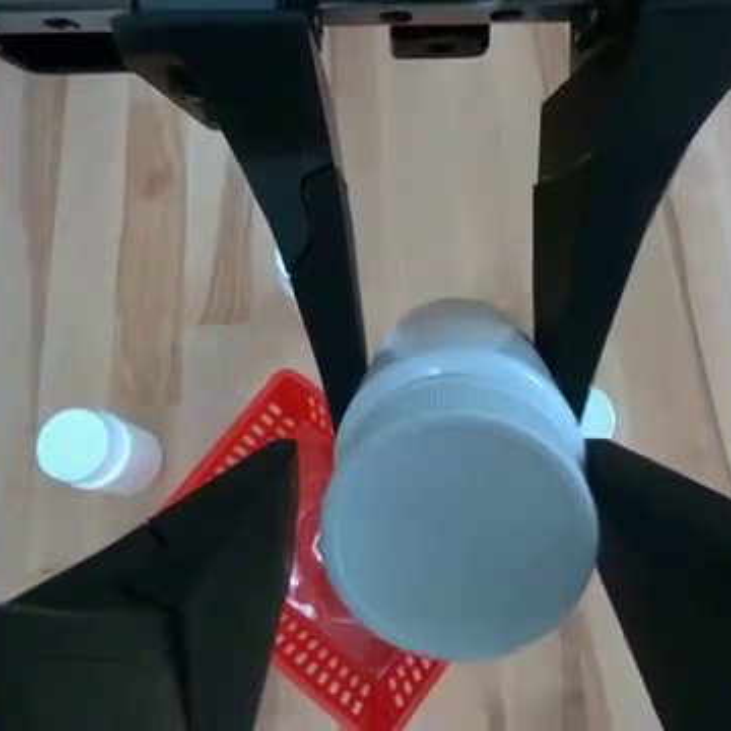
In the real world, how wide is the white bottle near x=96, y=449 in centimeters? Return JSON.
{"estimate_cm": 3.9}
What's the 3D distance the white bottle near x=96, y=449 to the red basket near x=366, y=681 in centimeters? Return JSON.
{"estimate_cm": 17.8}
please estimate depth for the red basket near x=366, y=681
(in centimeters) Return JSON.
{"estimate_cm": 33.5}
